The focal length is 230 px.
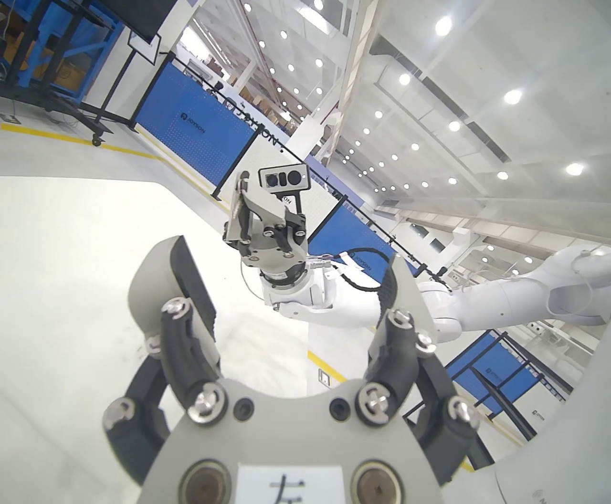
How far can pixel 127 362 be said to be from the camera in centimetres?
24.3

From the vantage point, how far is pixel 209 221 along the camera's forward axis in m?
2.495

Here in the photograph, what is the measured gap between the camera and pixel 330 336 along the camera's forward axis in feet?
8.189

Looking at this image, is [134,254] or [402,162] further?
[402,162]

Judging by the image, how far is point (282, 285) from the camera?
304mm

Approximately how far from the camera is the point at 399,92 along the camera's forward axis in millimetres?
4256

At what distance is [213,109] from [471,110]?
4.013 metres

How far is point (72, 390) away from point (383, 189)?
7.371m

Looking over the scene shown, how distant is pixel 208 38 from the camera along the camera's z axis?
537.1 cm

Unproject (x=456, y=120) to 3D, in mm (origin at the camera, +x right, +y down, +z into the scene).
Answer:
(2895, -2389, 3935)

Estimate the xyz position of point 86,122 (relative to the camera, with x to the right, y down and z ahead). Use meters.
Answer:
(-1.896, -1.161, 1.896)

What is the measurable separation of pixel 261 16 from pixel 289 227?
21.854 ft

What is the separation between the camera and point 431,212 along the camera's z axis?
20.939ft

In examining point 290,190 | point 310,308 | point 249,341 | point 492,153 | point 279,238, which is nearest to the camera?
point 279,238

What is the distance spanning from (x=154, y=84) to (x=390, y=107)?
172.26 inches

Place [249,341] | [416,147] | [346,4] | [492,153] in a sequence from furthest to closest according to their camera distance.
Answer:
[416,147] > [492,153] > [346,4] > [249,341]

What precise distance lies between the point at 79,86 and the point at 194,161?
4.520 feet

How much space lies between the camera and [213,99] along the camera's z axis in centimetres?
286.0

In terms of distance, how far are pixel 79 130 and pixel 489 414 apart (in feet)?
23.399

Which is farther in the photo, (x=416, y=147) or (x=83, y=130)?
(x=416, y=147)

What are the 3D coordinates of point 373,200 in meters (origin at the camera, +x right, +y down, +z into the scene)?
(2.324, -1.552, 6.853)

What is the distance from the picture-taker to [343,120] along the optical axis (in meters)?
5.947

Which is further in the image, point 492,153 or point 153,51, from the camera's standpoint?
point 492,153
